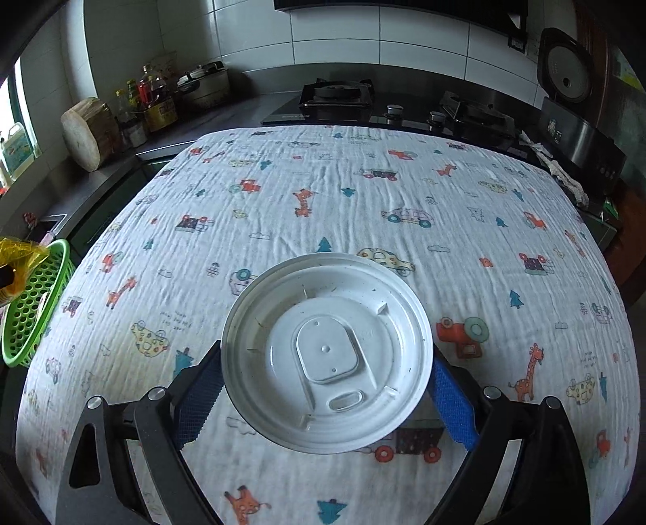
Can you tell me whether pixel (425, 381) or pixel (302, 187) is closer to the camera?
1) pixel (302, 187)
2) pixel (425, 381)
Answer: 2) pixel (425, 381)
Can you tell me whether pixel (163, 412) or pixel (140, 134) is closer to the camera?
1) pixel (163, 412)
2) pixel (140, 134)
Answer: 1) pixel (163, 412)
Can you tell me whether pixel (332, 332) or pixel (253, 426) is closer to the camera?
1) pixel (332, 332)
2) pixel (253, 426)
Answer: 2) pixel (253, 426)
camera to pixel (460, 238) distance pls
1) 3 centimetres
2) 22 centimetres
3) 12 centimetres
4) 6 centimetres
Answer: 2) 22 centimetres
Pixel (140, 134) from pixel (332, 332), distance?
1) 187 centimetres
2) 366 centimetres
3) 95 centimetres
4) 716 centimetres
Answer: 3) 95 centimetres
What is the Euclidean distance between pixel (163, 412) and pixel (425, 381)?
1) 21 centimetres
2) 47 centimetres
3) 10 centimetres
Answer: 3) 10 centimetres
